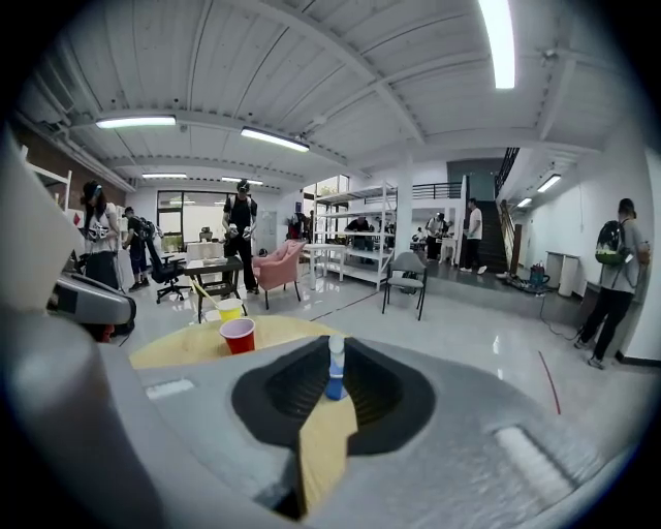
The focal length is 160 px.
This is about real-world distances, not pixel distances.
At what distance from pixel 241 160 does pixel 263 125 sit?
176.1cm

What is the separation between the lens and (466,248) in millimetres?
3424

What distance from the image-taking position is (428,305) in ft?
7.29

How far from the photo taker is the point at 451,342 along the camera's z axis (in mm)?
1342

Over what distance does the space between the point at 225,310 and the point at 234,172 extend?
16.643 feet

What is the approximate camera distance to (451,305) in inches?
85.95

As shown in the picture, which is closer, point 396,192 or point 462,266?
point 396,192

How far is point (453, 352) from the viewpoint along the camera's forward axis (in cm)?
119.1

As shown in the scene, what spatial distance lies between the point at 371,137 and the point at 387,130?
0.40 metres

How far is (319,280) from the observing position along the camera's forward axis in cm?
335.2

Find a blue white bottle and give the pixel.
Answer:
(335,348)

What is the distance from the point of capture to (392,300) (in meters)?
2.42

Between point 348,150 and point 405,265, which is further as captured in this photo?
point 348,150

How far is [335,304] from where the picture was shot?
2268mm

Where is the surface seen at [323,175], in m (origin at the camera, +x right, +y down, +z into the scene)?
(-0.288, -2.633, 4.436)

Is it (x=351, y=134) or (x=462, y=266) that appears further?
(x=462, y=266)

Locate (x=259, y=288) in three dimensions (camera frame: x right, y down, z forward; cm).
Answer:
(-135.0, 50.4, 271.2)

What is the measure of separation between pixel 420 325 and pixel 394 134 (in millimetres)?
3321
